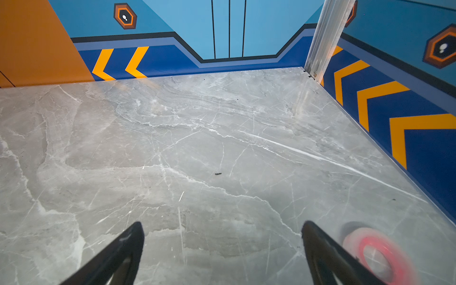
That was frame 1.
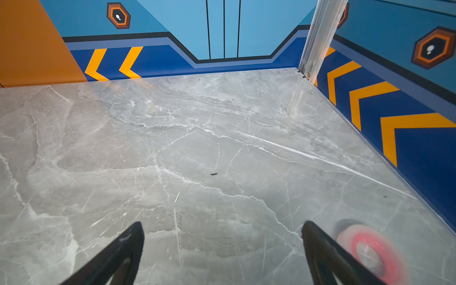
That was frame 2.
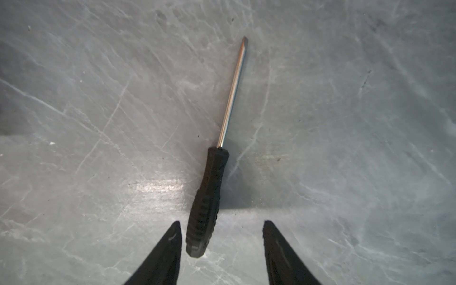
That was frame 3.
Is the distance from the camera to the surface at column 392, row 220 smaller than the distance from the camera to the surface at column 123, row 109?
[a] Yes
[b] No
[b] No
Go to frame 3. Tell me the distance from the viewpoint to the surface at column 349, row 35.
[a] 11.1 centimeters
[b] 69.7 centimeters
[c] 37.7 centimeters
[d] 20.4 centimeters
[a] 11.1 centimeters
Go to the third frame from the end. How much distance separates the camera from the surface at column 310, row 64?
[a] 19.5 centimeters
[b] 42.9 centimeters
[b] 42.9 centimeters
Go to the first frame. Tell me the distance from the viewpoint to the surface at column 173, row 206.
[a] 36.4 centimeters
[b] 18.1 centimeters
[b] 18.1 centimeters
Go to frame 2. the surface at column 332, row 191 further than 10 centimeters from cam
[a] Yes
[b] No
[a] Yes
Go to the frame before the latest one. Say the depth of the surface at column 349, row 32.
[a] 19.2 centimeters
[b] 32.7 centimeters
[b] 32.7 centimeters
